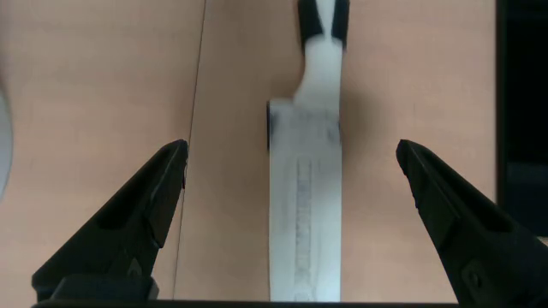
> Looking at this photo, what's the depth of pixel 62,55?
Approx. 8.0 inches
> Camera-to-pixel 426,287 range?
Approx. 7.3 inches
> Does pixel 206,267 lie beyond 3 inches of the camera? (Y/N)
Y
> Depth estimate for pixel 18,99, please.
Approx. 7.7 inches
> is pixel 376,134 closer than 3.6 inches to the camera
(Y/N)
N
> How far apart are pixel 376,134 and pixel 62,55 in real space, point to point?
Approx. 9.3 inches
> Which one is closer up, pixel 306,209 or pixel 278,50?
Pixel 306,209
